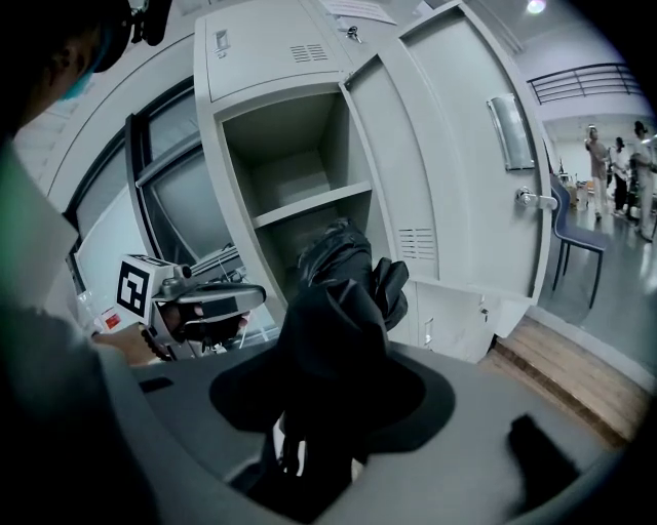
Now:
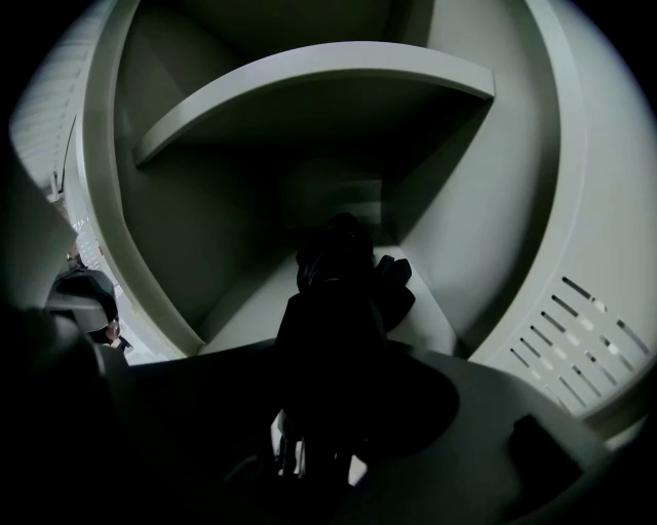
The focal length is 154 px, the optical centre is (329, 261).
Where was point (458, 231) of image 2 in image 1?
[377, 232]
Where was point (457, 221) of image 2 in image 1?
[375, 230]
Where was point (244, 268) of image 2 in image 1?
[284, 286]
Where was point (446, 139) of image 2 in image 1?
[363, 202]
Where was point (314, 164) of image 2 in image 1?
[299, 221]
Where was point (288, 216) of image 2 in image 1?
[289, 258]
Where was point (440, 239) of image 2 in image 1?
[374, 238]
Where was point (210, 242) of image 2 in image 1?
[272, 270]
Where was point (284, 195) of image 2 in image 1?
[284, 244]
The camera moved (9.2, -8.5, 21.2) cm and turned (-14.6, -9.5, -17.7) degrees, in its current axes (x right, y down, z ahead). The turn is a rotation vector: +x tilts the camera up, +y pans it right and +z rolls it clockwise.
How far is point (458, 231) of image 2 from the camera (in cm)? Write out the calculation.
In image 1: (377, 232)
Lens distortion: too large to triangulate
Depth by eye ~ 11.6 cm
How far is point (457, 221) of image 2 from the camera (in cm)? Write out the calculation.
In image 1: (375, 230)
Lens distortion: too large to triangulate
Depth by eye ~ 11.6 cm
